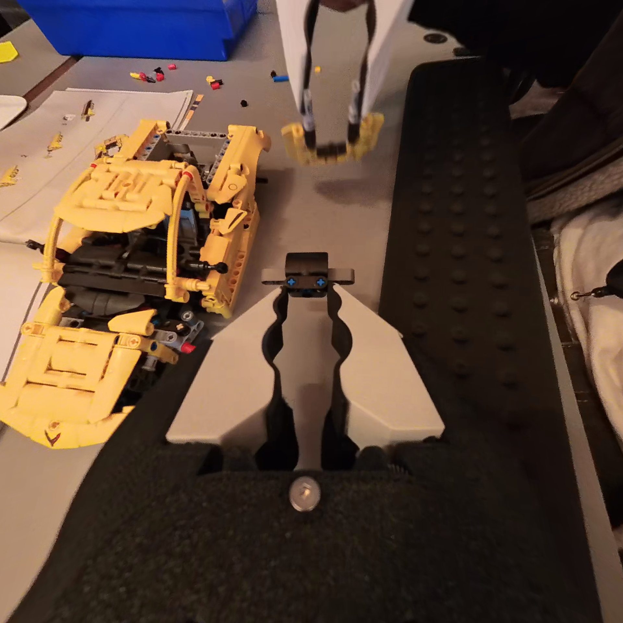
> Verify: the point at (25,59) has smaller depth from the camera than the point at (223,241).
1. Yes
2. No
2
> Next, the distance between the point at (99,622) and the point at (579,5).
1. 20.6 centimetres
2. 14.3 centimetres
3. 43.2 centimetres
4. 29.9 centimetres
3
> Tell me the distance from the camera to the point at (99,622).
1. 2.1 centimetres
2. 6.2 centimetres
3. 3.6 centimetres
3
